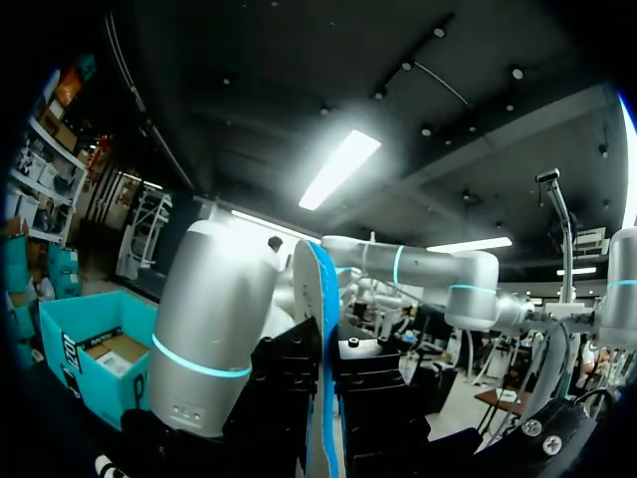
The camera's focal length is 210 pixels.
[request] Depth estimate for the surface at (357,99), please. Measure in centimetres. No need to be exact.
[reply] 167 centimetres from the camera.
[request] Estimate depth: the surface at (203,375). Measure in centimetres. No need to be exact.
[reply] Depth: 11 centimetres.
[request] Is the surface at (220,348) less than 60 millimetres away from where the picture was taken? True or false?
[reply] false
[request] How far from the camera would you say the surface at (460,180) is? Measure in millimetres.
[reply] About 2256 millimetres.
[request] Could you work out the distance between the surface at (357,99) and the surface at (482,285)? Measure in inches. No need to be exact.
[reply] Somewhere around 79 inches.
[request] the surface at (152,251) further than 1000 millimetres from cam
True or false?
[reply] true
